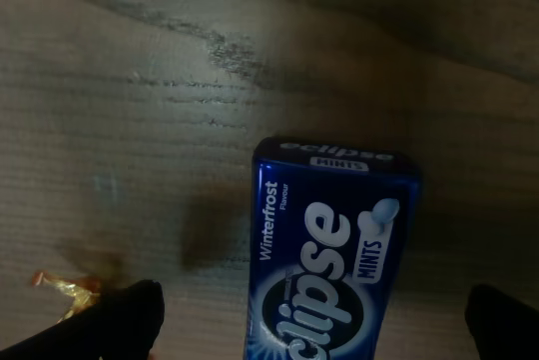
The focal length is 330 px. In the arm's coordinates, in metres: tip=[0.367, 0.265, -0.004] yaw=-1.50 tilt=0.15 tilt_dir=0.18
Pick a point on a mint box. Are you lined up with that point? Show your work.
Mint box: pixel (329, 261)
Where the gripper would land: (318, 283)
Error right in the image ≈ 0.003 m
Error up in the image ≈ 0.018 m
Image right, in the arm's axes = (cos(yaw), sin(yaw)) = (cos(-1.50), sin(-1.50)) = (0.071, -0.997)
Image up, in the arm's axes = (-sin(yaw), cos(yaw)) = (0.997, 0.071)
Move = error right * image right + error up * image up = 0.003 * (0.071, -0.997) + 0.018 * (0.997, 0.071) = (0.018, -0.002) m
New position = tip + move = (0.367, 0.265) + (0.018, -0.002) = (0.385, 0.263) m
Length of the move = sqrt(0.018^2 + (-0.002)^2) = 0.018 m
Lined up (within 0.02 m)? 0.018 < 0.02, so yes
